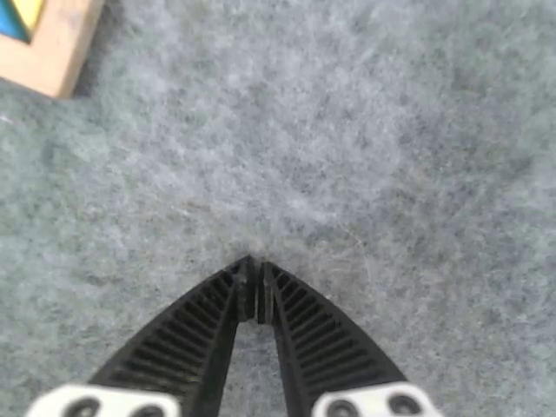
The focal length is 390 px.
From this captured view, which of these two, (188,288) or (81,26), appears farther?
(188,288)

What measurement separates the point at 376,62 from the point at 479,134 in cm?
4.0

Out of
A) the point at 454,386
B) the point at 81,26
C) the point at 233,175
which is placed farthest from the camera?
the point at 454,386

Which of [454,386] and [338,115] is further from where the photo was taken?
[454,386]

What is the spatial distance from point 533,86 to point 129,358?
137 millimetres

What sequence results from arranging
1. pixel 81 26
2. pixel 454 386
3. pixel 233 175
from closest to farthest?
pixel 81 26 < pixel 233 175 < pixel 454 386

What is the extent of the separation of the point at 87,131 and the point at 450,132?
0.107 metres

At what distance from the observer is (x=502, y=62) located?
0.121 meters

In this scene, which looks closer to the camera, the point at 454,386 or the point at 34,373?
the point at 34,373

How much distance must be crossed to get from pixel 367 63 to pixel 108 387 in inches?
4.10

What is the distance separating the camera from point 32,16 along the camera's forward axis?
0.092 metres

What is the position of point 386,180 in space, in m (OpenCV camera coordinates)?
(0.031, -0.009, 0.123)

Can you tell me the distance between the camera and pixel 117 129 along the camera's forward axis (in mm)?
108

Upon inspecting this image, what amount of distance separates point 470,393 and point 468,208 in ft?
0.224

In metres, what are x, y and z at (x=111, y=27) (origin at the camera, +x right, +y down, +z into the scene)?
(-0.046, -0.048, 0.103)

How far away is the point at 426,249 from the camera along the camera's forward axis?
12.8 centimetres

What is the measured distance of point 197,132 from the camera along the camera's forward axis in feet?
0.366

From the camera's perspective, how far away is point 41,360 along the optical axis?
117mm

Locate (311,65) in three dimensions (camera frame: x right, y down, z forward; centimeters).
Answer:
(0.7, -4.1, 11.3)

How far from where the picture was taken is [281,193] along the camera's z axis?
0.118 meters

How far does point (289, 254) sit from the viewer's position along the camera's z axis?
12.2 cm

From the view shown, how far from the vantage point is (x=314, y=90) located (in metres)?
0.115

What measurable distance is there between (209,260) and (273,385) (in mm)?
46
